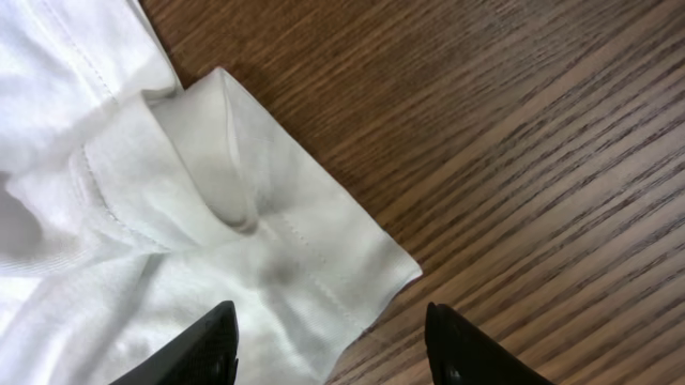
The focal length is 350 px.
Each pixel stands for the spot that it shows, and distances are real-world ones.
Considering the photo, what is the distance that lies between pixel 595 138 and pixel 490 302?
5.9cm

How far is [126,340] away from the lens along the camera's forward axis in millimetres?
118

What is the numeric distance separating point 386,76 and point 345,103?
14 millimetres

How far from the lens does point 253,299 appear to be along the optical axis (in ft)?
0.366

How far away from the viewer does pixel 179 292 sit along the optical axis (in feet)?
0.370

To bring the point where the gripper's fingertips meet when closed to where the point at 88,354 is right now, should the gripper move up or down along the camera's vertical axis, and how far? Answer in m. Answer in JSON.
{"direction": "down", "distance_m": 0.020}

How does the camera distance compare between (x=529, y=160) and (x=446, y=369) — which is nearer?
(x=446, y=369)

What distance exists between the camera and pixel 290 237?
109mm

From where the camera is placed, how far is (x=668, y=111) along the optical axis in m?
0.101

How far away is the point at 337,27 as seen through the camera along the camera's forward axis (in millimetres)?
99

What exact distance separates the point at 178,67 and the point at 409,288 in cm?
9.8

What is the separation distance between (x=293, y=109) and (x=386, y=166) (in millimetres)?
33

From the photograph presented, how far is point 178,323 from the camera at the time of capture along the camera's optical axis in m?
0.116

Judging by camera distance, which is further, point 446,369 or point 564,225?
point 564,225

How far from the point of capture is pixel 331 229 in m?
0.108

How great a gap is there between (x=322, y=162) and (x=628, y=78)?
9.2 centimetres

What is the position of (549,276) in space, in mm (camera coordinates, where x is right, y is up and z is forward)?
(67, -27, 110)

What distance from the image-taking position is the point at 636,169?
10.4 cm

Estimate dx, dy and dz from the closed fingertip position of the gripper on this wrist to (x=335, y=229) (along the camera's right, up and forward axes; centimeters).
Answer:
(-0.1, 2.3, 1.3)

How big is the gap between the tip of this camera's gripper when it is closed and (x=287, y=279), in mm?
24

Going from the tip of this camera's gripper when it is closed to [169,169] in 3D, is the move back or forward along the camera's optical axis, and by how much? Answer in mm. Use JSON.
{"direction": "back", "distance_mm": 18}

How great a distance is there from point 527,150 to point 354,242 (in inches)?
2.32

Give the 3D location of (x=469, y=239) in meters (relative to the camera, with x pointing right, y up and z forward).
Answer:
(0.041, -0.015, 0.109)

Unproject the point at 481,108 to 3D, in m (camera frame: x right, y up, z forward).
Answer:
(0.042, 0.024, 0.102)
